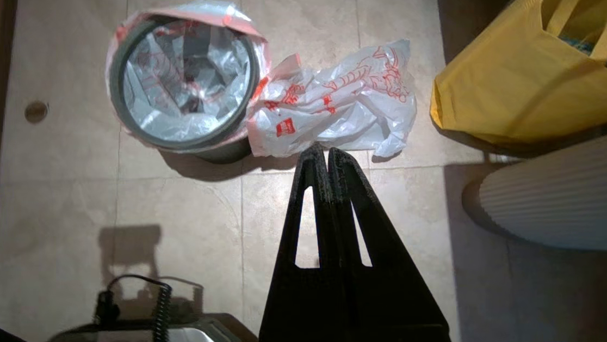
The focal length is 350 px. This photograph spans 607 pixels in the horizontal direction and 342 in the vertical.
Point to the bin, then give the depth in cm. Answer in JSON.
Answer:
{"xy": [114, 81], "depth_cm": 60.6}

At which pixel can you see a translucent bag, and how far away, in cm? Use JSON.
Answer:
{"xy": [185, 67], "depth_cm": 72.9}

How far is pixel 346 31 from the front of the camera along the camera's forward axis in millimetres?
885

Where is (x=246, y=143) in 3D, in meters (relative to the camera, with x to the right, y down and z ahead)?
(-0.123, -0.059, 0.758)

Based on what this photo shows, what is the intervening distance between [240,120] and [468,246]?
0.591 m

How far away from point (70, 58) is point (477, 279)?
1.151 meters

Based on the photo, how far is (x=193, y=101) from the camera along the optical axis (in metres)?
0.793

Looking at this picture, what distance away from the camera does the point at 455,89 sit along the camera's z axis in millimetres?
738

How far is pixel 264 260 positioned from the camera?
812 millimetres

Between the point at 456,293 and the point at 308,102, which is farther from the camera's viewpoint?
the point at 456,293

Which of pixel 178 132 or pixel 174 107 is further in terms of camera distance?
pixel 174 107

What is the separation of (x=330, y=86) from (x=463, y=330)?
605mm

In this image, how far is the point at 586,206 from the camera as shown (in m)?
0.470

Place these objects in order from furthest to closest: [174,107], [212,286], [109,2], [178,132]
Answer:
1. [109,2]
2. [212,286]
3. [174,107]
4. [178,132]

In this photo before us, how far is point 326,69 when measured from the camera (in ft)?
2.773

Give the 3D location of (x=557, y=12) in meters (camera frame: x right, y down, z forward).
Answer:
(0.415, -0.259, 0.574)

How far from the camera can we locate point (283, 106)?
0.601m

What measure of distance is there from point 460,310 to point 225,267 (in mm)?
539

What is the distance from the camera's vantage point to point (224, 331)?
604 mm
